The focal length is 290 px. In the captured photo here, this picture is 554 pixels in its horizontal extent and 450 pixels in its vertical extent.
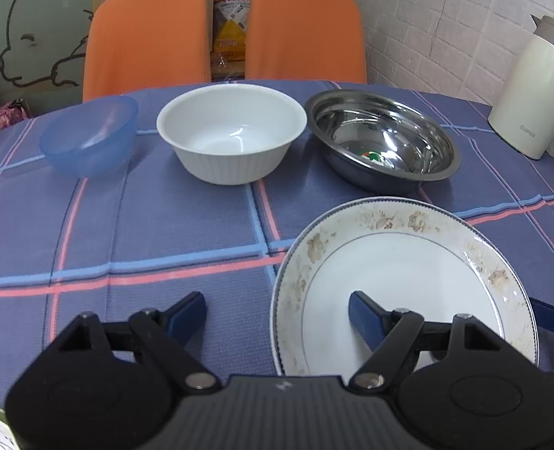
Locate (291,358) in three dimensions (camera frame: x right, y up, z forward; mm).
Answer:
(6, -61, 121)

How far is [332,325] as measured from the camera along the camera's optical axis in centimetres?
15.1

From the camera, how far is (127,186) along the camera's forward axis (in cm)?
21.4

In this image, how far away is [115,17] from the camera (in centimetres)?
52.5

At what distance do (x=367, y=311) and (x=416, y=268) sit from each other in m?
0.079

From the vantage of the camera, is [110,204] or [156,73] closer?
[110,204]

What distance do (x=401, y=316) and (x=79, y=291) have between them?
0.184 m

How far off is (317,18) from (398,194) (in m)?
0.740

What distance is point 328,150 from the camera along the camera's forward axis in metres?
0.215

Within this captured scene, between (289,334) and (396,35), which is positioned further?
(396,35)

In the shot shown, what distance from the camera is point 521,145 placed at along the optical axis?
0.341 m

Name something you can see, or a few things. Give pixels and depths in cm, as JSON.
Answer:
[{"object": "plate", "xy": [404, 263], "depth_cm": 18.0}]

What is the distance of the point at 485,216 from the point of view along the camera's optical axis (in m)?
0.231

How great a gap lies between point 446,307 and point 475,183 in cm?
18.2

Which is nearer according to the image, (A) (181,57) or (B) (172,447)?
(B) (172,447)

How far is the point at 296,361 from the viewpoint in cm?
12.3

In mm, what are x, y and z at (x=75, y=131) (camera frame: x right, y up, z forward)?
(-207, 96, 229)

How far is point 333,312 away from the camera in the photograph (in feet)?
0.511
